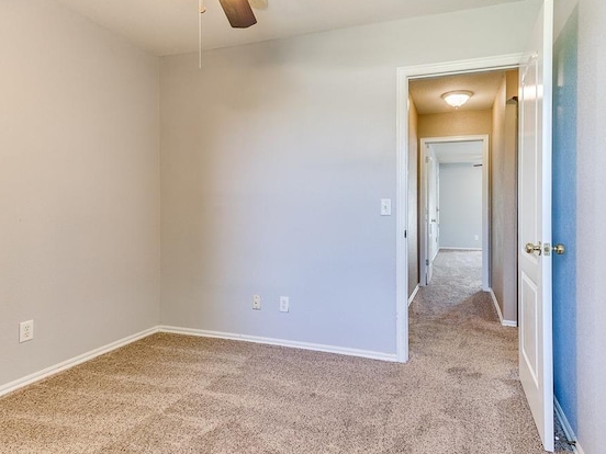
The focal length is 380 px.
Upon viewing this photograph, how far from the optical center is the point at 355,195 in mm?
2686

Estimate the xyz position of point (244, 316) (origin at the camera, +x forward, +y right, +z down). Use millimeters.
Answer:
(3054, -468, 719)

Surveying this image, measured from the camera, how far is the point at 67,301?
102 inches

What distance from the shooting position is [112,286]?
9.54 feet

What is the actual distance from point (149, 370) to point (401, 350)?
5.51 ft

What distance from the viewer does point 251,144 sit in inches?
117

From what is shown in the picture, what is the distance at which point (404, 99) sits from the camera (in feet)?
8.29

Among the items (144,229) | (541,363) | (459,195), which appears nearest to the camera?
(541,363)

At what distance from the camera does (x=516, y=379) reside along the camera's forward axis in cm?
225

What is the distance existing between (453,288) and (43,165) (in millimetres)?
4616

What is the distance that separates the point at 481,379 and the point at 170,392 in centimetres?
185

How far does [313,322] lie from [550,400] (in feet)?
5.27

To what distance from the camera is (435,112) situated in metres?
4.98

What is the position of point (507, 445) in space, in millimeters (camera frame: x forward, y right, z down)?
(1617, 901, 962)

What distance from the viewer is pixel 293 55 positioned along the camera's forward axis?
2825 millimetres

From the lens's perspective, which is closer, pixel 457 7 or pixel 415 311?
pixel 457 7

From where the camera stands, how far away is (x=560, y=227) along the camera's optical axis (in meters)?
1.77

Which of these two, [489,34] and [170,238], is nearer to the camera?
[489,34]

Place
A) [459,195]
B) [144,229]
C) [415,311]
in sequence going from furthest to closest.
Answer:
[459,195] > [415,311] > [144,229]

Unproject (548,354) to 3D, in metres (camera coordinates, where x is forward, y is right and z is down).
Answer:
(1.57, 1.05, 0.55)

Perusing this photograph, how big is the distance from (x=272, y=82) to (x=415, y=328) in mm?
2398

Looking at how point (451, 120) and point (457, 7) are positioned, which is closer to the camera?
point (457, 7)

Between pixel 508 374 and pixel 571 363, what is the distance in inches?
29.8
